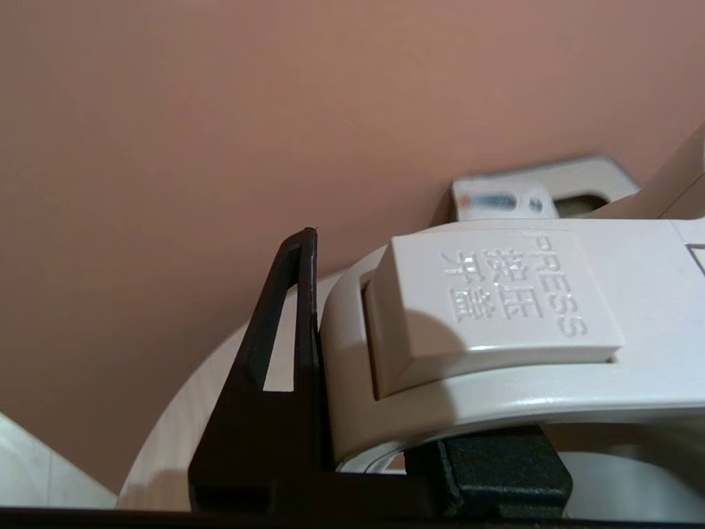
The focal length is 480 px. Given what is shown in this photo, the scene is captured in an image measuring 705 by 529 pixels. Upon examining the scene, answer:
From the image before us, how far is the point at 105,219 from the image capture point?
1.245ft

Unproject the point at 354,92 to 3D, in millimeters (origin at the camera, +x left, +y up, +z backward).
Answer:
(-1, 134, -375)

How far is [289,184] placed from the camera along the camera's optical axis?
0.424m

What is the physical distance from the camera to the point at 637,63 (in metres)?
0.463

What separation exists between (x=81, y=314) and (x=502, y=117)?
1.458 ft

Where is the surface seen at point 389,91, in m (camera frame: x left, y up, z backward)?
(-0.029, 0.138, -0.386)

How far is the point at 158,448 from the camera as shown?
39.2 cm

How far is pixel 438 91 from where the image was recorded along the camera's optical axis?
404mm

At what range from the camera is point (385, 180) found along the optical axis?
462 millimetres

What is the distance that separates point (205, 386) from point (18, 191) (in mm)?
222

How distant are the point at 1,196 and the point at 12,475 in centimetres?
110.9

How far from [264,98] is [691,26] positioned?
0.387 meters

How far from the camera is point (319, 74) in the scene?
353 mm

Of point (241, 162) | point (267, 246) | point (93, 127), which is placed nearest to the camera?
point (93, 127)

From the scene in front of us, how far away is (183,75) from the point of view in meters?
0.317

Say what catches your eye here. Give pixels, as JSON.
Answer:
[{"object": "lid-release button", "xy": [488, 308]}]

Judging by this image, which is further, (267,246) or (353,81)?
(267,246)

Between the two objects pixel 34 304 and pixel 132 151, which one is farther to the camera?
pixel 34 304
